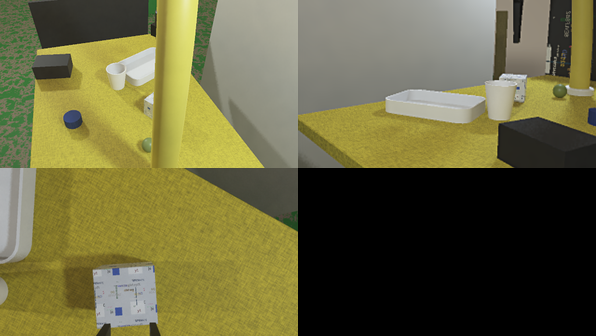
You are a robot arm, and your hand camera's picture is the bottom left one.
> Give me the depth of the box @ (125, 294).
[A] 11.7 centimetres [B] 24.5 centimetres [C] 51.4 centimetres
B
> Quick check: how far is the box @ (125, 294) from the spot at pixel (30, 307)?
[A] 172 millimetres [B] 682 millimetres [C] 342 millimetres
A
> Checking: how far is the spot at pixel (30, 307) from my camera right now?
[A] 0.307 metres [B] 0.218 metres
A
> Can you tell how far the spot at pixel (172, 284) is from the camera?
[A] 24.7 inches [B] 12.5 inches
B
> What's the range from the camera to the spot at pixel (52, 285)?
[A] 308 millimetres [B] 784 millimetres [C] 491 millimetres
A
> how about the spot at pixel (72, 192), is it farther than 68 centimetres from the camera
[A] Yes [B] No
B
